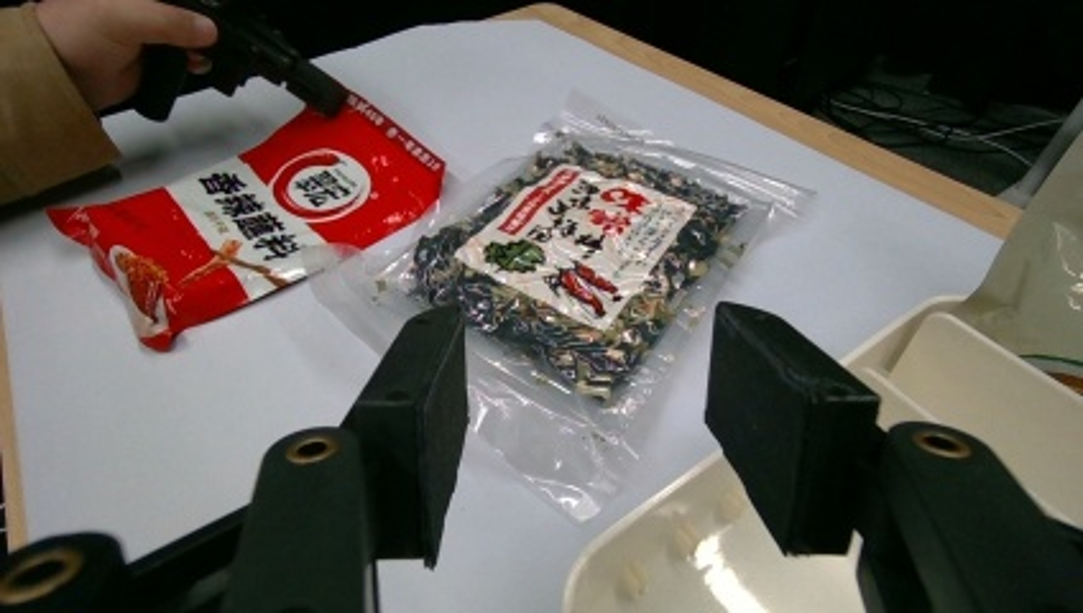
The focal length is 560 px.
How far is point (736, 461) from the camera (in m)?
0.091
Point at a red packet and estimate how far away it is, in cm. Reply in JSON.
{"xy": [197, 243], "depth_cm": 33.6}
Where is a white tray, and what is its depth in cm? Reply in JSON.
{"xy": [685, 558], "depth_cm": 21.1}
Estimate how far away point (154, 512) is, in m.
0.238
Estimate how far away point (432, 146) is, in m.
0.429
